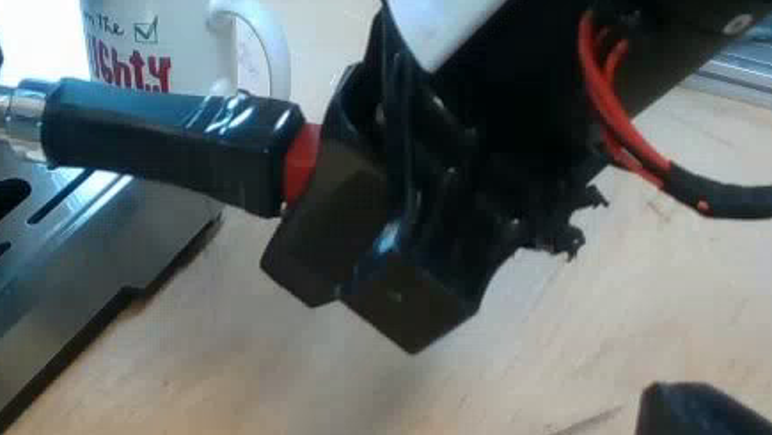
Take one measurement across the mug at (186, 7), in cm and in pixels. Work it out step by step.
Real span ≈ 9.6 cm
Edge pixels: (80, 7), (267, 7)
Apparent span = 267 - 80 = 187 px
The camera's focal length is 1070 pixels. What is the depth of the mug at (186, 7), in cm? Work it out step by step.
Distance = focal length · real span / apparent span = 1070 · 9.6 / 187 = 54.9 cm
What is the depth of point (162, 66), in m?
0.543
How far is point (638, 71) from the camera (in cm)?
21.5
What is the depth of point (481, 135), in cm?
22.5
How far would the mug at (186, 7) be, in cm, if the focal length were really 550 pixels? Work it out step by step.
Distance = focal length · real span / apparent span = 550 · 9.6 / 187 = 28.2 cm
